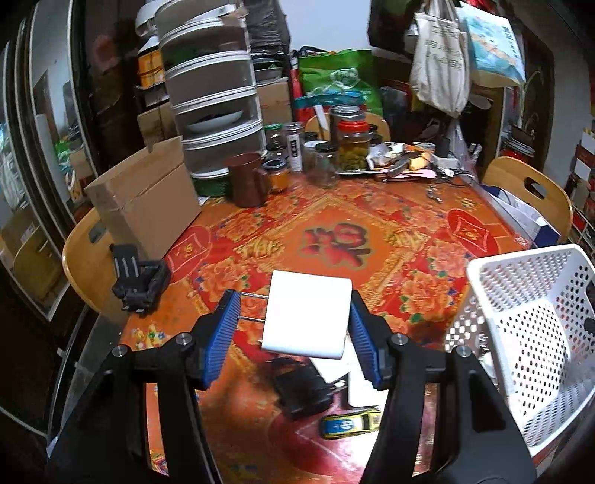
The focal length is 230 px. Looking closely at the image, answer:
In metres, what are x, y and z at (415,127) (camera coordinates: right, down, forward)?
(0.615, -0.529, 0.927)

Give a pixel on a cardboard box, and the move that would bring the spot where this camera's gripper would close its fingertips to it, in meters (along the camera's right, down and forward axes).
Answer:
(149, 208), offset (-0.278, -0.085, 0.253)

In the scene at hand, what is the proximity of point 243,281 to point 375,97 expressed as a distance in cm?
106.1

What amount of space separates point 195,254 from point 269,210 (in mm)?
197

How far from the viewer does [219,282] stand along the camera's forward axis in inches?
14.60

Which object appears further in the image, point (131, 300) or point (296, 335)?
point (131, 300)

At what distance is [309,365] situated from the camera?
0.22 meters

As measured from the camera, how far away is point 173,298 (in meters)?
0.35

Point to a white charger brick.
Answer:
(307, 316)

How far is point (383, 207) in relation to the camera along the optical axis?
19.16 inches

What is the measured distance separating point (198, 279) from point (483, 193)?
0.78m

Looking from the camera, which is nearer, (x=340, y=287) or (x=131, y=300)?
(x=340, y=287)

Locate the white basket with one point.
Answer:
(521,335)

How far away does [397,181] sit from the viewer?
57.1 centimetres

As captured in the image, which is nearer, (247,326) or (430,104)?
(247,326)

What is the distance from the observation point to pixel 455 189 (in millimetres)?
522

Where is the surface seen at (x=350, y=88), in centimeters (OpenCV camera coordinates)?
(27.8, -68.8, 89.8)

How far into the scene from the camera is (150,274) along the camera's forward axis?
14.14 inches

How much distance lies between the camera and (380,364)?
0.07 metres

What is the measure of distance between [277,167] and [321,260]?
0.912 feet
